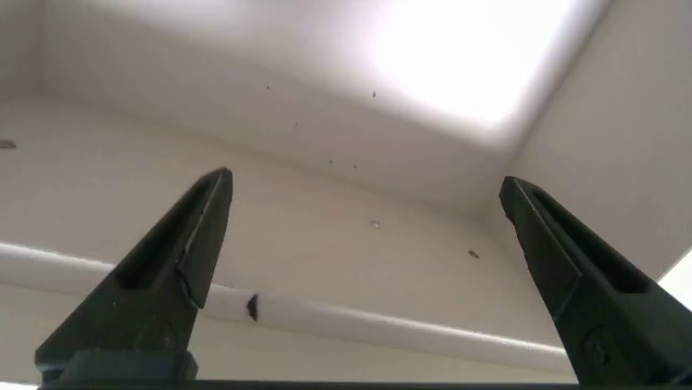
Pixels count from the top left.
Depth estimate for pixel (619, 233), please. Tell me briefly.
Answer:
Roughly 0.181 metres.
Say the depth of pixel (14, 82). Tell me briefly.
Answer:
Roughly 0.196 metres.
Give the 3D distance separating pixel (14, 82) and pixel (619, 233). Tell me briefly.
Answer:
Looks like 0.335 metres.
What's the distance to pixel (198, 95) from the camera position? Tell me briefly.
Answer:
Depth: 0.232 metres.
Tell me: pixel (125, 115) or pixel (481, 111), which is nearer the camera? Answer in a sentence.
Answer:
Pixel (125, 115) is nearer the lens.
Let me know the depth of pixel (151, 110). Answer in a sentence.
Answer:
I'd say 0.232 metres.
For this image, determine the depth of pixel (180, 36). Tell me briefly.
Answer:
Maybe 0.215 metres.
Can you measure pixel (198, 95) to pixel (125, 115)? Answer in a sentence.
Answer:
They're about 0.048 metres apart.
